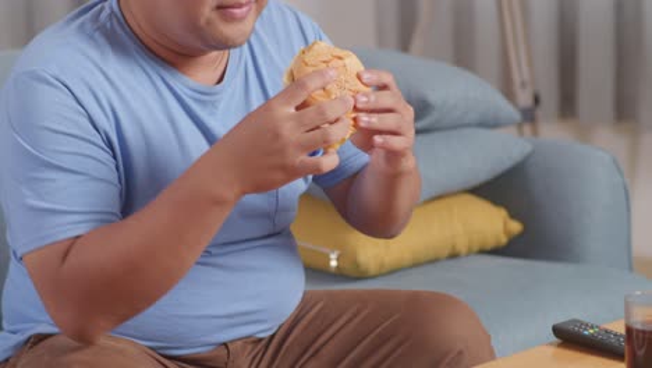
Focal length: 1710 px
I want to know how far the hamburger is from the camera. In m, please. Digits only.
2.10
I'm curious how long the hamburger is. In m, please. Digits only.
0.12
